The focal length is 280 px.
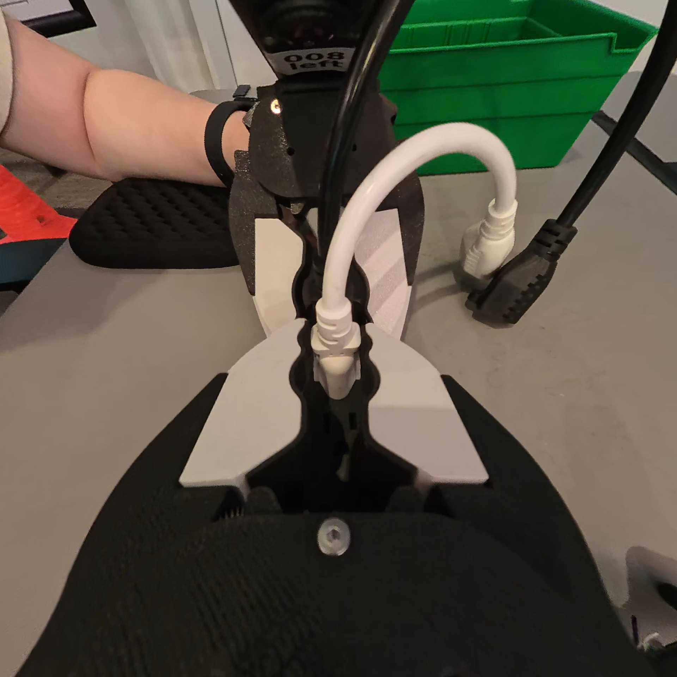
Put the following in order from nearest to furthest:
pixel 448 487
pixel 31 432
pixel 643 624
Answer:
pixel 448 487
pixel 643 624
pixel 31 432

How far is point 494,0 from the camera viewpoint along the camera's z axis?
326mm

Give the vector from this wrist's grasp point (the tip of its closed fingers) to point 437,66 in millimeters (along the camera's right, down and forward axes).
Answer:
(78, -205, 75)

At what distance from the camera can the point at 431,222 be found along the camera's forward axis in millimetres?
262

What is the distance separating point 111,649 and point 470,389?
0.176 m

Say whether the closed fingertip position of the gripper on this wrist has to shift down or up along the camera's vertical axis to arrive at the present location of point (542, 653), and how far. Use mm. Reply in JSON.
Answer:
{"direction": "down", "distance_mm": 49}

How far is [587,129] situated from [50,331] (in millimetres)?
588

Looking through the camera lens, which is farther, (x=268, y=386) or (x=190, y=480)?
(x=268, y=386)

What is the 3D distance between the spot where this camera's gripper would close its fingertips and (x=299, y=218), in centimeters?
6.6

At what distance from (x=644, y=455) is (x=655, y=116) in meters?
0.465

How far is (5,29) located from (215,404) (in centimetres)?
37.5

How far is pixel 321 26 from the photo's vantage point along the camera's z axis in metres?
0.082

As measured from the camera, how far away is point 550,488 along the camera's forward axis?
62mm

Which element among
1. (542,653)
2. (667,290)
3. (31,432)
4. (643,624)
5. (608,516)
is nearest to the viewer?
(542,653)

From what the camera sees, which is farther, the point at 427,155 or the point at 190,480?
the point at 427,155

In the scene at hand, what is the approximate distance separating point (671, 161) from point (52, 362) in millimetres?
595

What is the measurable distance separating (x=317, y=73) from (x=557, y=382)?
8.16 inches

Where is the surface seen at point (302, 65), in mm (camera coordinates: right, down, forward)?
(-14, -109, 113)

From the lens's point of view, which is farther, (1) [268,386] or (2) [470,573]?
(1) [268,386]

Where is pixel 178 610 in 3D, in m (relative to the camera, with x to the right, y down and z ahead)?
(-0.024, 0.040, 0.042)

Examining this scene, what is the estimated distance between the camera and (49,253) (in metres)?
0.416

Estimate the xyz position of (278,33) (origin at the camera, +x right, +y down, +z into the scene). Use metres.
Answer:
(-0.018, -0.090, 0.084)

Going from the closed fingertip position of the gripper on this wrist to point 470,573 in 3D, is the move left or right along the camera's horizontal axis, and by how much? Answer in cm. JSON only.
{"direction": "right", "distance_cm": 2.2}

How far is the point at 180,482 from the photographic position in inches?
2.47

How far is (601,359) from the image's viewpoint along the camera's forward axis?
0.592ft

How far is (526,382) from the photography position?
174 mm

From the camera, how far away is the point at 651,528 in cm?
13.3
